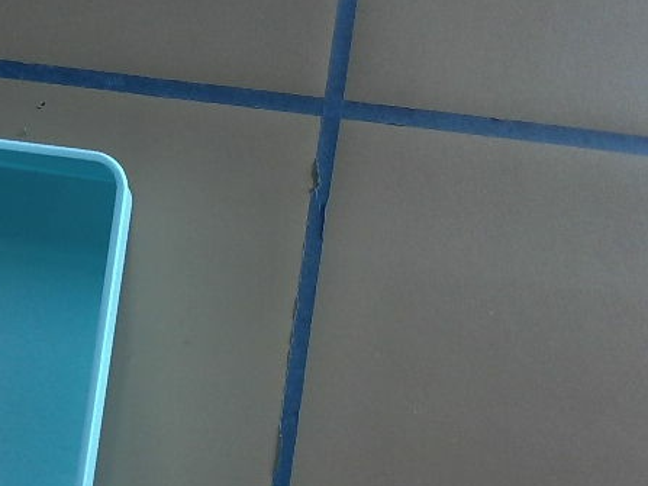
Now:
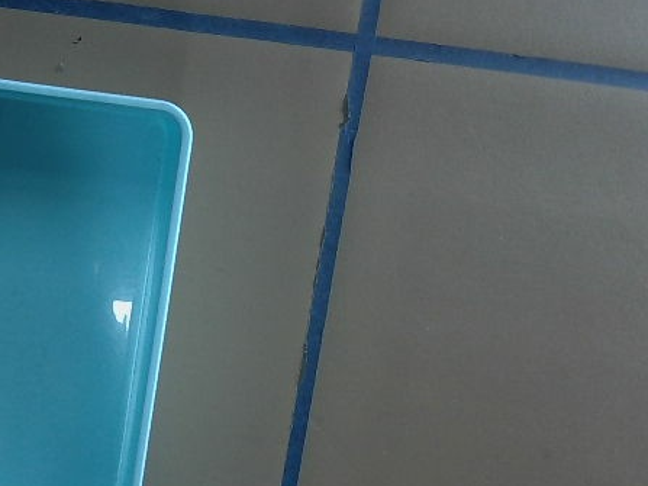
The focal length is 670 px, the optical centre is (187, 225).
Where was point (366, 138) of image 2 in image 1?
[338, 204]
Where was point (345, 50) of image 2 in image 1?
[312, 114]
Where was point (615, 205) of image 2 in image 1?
[615, 277]
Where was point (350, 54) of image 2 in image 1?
[317, 118]
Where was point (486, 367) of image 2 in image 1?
[483, 458]
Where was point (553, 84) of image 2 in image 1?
[536, 149]
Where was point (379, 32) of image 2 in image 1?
[347, 96]
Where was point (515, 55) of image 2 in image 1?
[493, 119]
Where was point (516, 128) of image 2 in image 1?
[499, 194]
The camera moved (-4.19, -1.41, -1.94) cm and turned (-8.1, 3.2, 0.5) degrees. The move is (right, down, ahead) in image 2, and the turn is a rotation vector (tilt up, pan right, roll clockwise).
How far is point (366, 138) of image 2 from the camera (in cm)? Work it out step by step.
In image 1: (338, 204)
Lens distortion: small
Corrected for the turn = (338, 204) rotated by (8.1, -3.2, -0.5) degrees = (300, 108)
Shift in x = 300 − 366 = -66 px
Pixels from centre = 300 − 187 = 113 px
Depth = (focal length × move right − pixels from centre × move ahead) / shift = (670 × (-4.19) − 113 × (-1.94)) / (-66) = (-2807.3 − (-219.22)) / (-66) = -2588.08 / (-66) = 39.2 cm
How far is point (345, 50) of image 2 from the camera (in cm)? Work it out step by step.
In image 1: (312, 114)
Lens distortion: small
Corrected for the turn = (312, 114) rotated by (8.1, -3.2, -0.5) degrees = (276, 14)
Shift in x = 276 − 345 = -69 px
Pixels from centre = 276 − 187 = 89 px
Depth = (focal length × move right − pixels from centre × move ahead) / shift = (670 × (-4.19) − 89 × (-1.94)) / (-69) = (-2807.3 − (-172.66)) / (-69) = -2634.64 / (-69) = 38.2 cm
